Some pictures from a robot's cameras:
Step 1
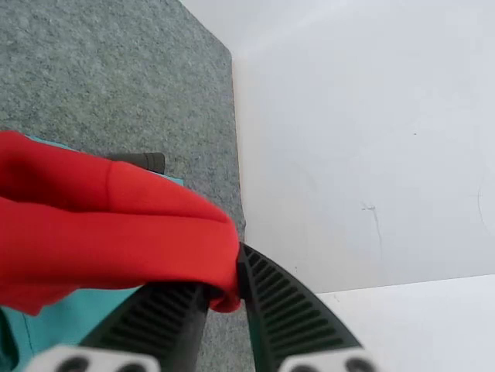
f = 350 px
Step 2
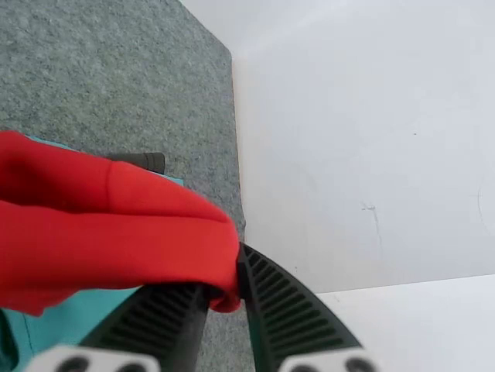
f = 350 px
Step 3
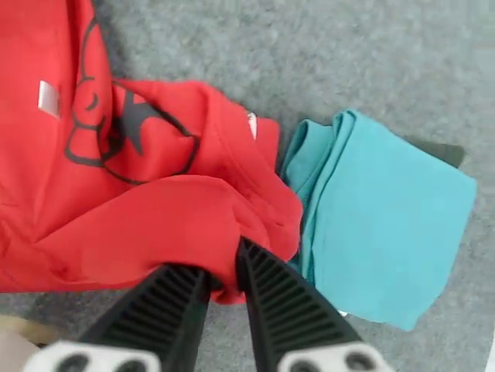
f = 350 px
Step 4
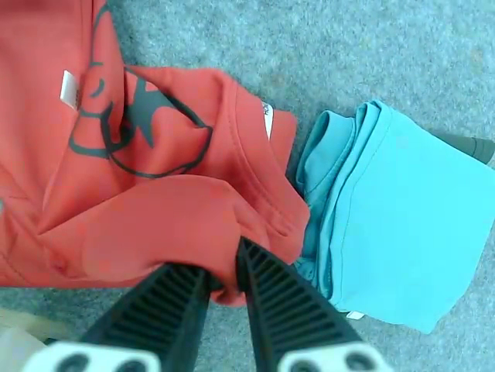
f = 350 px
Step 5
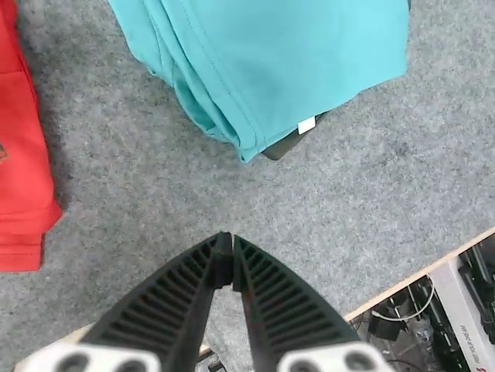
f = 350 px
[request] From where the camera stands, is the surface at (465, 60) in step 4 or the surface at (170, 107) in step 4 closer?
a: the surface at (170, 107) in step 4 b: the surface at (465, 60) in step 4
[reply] a: the surface at (170, 107) in step 4
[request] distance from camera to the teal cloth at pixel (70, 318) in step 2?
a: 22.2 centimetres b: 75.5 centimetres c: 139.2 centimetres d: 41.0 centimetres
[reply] a: 22.2 centimetres
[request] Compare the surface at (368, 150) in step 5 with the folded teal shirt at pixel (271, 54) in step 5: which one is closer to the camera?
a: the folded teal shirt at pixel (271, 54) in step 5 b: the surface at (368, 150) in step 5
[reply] a: the folded teal shirt at pixel (271, 54) in step 5
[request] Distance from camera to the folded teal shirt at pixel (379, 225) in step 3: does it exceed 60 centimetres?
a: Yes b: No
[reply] b: No
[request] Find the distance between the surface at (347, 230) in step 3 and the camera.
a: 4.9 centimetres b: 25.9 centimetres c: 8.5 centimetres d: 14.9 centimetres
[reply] b: 25.9 centimetres
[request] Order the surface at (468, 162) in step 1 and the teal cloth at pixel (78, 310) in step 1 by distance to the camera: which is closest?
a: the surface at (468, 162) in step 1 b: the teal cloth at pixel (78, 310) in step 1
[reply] b: the teal cloth at pixel (78, 310) in step 1
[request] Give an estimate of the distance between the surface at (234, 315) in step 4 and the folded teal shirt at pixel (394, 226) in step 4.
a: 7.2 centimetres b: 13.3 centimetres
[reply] b: 13.3 centimetres
